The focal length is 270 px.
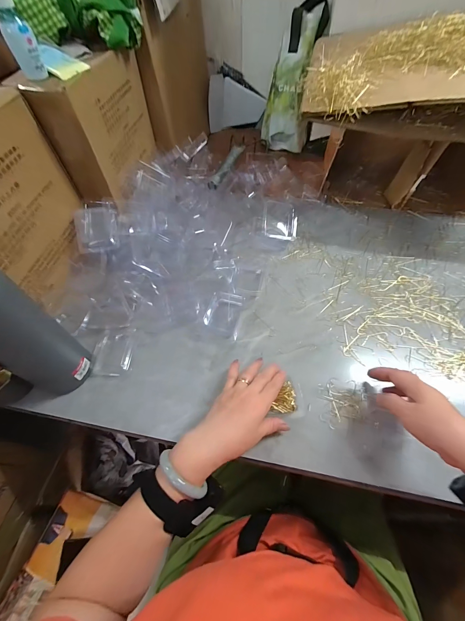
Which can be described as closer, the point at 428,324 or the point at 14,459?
the point at 428,324

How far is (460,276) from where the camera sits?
546 millimetres

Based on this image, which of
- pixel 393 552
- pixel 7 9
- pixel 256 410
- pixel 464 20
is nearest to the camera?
pixel 256 410

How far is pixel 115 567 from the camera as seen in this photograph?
0.903 ft

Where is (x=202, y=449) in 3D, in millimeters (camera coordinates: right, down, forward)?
(-33, 159, 306)

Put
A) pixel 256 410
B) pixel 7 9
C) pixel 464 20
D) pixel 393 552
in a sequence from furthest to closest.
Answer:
pixel 464 20
pixel 393 552
pixel 7 9
pixel 256 410

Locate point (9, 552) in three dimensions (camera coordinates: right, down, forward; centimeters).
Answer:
(-47.0, 51.3, 57.0)

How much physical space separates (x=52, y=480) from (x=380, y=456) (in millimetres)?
743

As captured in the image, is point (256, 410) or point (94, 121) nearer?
point (256, 410)

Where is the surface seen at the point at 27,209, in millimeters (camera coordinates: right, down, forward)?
(-330, -162, 447)

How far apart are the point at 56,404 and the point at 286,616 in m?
0.401

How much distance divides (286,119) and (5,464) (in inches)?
41.77

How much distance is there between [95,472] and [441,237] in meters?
0.972

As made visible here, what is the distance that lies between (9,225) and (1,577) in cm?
71.1

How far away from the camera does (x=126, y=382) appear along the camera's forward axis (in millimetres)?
444

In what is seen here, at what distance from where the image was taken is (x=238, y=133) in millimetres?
966

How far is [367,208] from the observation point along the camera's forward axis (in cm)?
68.2

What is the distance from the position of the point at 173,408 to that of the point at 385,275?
48.0 centimetres

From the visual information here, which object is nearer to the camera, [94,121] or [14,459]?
[94,121]

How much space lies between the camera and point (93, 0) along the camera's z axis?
0.473 m

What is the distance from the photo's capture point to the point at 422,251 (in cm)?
58.8

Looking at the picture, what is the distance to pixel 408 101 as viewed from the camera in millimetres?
444

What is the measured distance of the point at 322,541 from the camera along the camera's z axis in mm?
367
